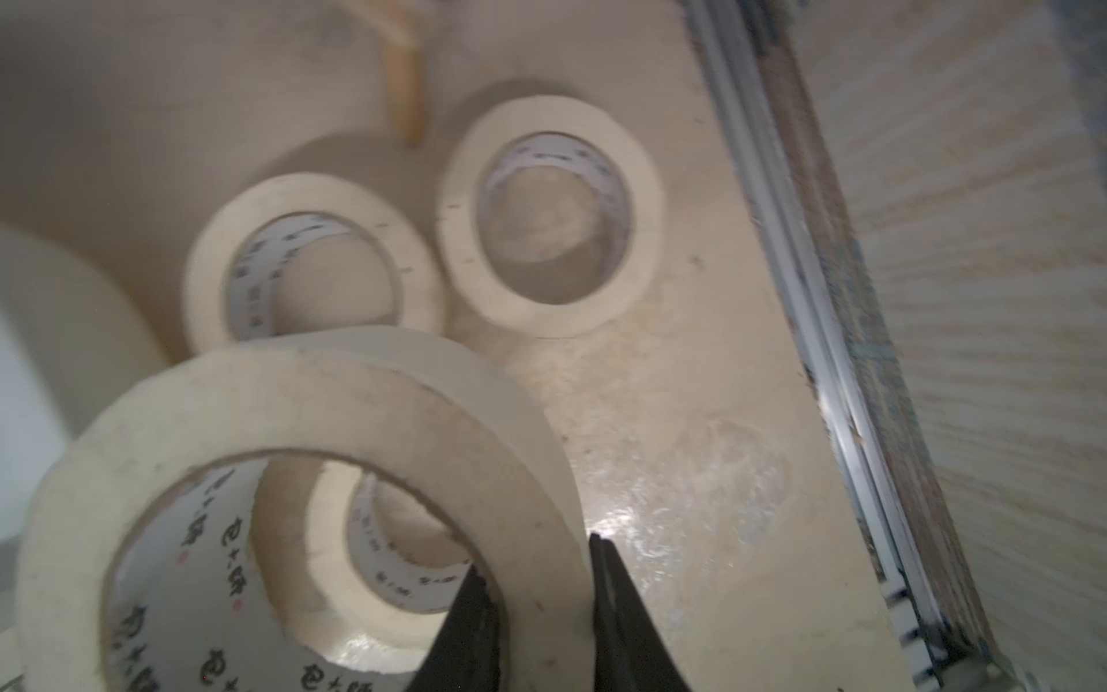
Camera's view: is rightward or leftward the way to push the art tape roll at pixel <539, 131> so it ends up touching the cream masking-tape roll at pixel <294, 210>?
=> leftward
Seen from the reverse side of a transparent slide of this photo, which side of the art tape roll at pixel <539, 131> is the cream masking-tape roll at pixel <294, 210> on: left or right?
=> right
